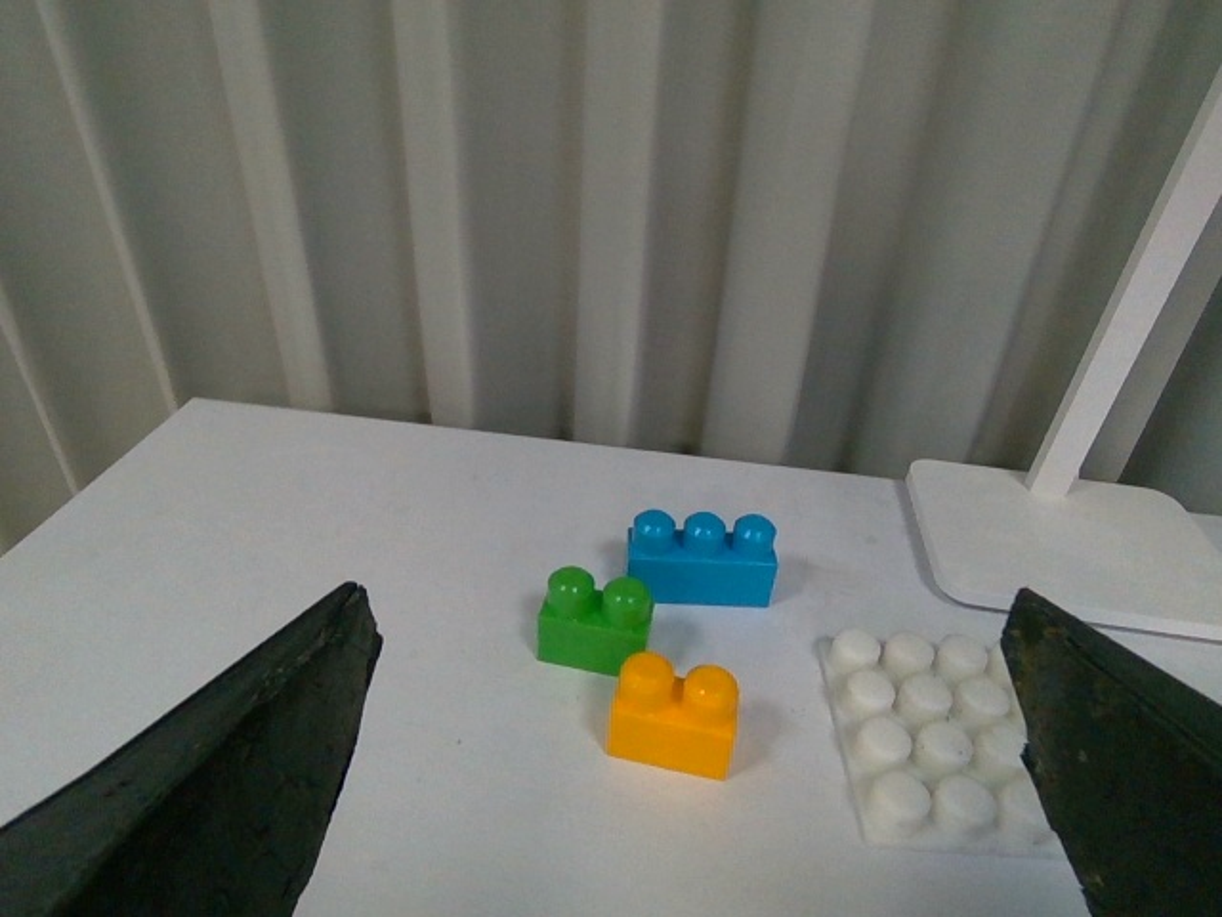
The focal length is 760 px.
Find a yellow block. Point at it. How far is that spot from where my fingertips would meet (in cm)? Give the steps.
Where the fingertips would meet: pixel (685, 607), depth ≈ 10.2 cm
Yellow block: pixel (674, 715), depth ≈ 38.7 cm
Ahead = object depth - fingertip depth = 38.7 - 10.2 = 28.5 cm
Right of the fingertips ≈ 2.3 cm
Down from the fingertips ≈ 10.7 cm
Straight-line distance = sqrt(ahead^2 + right^2 + down^2) = sqrt(28.5^2 + 2.3^2 + 10.7^2) = 30.5 cm
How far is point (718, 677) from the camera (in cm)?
38.3
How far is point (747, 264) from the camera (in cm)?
61.4
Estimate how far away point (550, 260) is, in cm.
66.2
